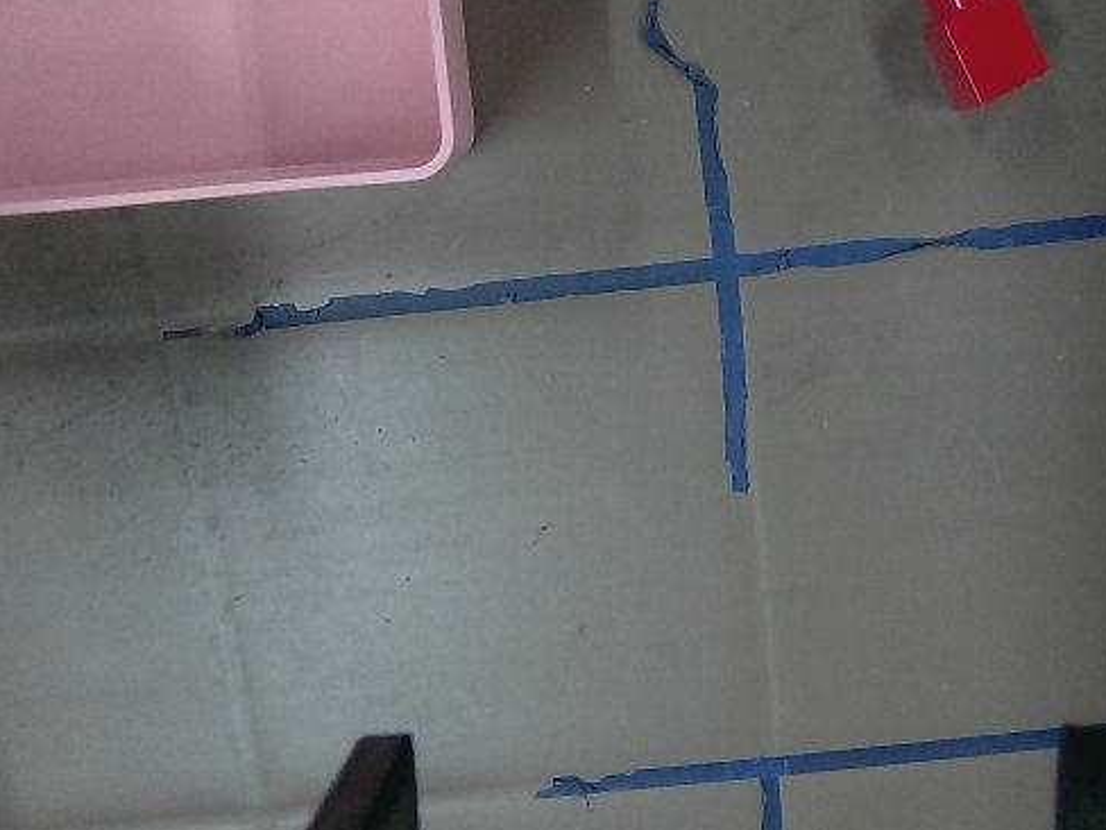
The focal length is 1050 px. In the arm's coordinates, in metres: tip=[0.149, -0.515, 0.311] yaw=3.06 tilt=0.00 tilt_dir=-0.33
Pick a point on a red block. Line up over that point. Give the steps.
Red block: pixel (982, 28)
Spot straight below the gripper: (682, 425)
Gap right in the picture ≈ 0.120 m
Gap up in the picture ≈ 0.161 m
Picture right, in the arm's axes = (cos(yaw), sin(yaw)) = (cos(3.06), sin(3.06)) = (-0.997, 0.082)
Picture up, in the arm's axes = (-sin(yaw), cos(yaw)) = (-0.082, -0.997)
Move = gap right · picture right + gap up · picture up = 0.120 · (-0.997, 0.082) + 0.161 · (-0.082, -0.997) = (-0.133, -0.151) m
Goal = tip + move = (0.149, -0.515) + (-0.133, -0.151) = (0.016, -0.666) m
Distance to move = √((-0.133)² + (-0.151)²) = 0.201 m
Lined up before moving (within 0.02 m)? 0.201 ≥ 0.02, so no
